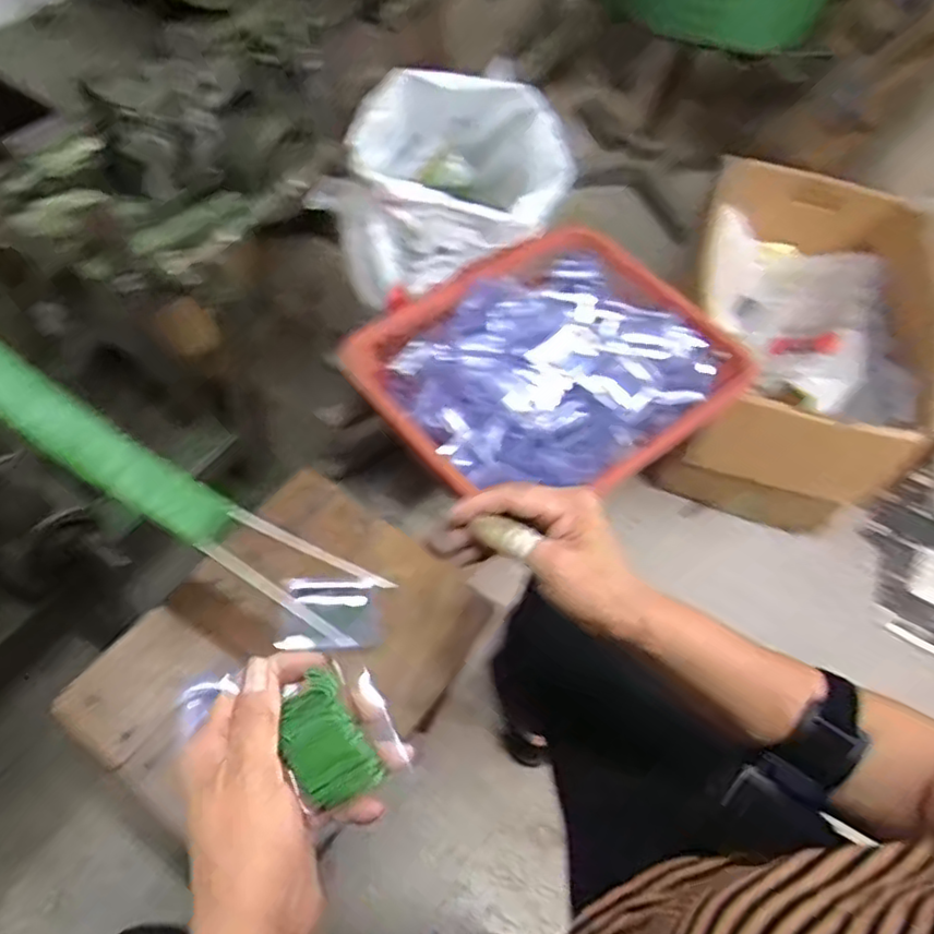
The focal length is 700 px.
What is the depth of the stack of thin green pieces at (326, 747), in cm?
33.0
